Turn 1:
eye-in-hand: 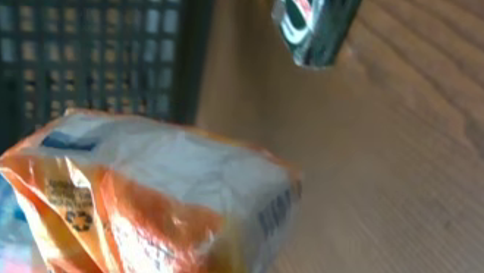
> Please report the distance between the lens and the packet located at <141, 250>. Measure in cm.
7.3
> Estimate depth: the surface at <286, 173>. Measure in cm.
8.6
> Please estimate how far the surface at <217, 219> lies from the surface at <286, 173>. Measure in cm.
2.0
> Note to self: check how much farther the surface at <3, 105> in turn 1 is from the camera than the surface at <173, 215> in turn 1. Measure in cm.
45.2
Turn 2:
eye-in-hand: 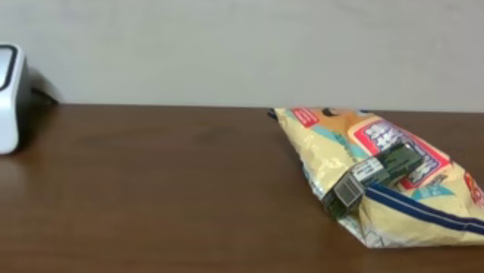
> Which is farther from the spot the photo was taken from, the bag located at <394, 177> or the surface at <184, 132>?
surface at <184, 132>
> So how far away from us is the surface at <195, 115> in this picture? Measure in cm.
59.6
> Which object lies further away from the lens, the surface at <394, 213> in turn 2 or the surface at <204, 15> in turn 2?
surface at <204, 15> in turn 2
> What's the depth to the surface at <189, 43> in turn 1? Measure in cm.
58.8
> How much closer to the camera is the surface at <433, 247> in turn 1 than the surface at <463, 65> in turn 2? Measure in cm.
37.2
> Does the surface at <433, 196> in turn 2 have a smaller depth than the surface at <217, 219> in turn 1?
No.
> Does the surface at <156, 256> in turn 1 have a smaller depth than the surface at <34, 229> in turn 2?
Yes.
